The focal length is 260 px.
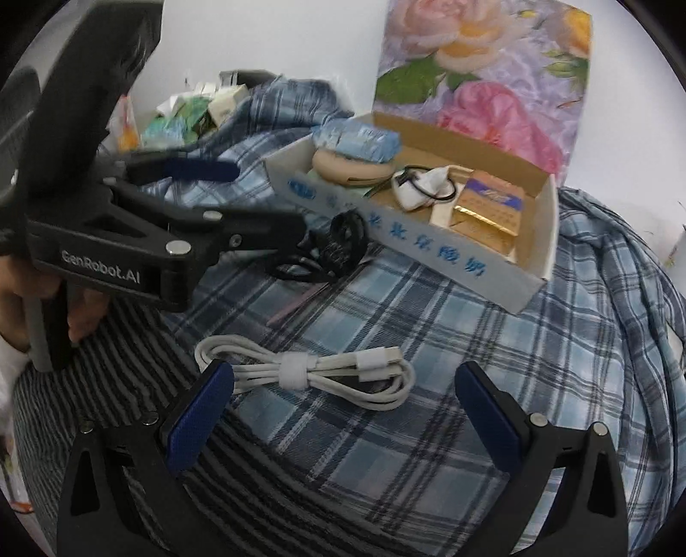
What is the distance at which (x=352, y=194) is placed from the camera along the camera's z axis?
165 millimetres

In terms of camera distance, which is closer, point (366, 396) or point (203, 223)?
point (203, 223)

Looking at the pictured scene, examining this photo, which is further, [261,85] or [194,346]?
[261,85]

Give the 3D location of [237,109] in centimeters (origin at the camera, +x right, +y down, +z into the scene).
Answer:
(-15.3, -25.9, 30.0)

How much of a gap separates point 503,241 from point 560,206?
154 millimetres

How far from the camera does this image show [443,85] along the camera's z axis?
0.823ft

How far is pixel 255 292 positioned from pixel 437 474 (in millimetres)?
148

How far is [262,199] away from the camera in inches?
9.25

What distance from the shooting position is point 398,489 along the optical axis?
0.297ft

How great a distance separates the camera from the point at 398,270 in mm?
173

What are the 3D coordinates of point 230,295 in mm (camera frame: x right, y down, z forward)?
(-74, 6, 163)

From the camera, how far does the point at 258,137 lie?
0.281 meters

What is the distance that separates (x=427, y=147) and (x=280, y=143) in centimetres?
18.0

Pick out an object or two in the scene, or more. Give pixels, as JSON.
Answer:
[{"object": "bundled white USB cable", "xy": [308, 374]}]

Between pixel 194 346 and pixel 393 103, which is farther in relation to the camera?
pixel 393 103

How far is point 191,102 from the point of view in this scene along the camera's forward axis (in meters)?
0.318

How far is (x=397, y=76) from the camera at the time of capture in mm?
281
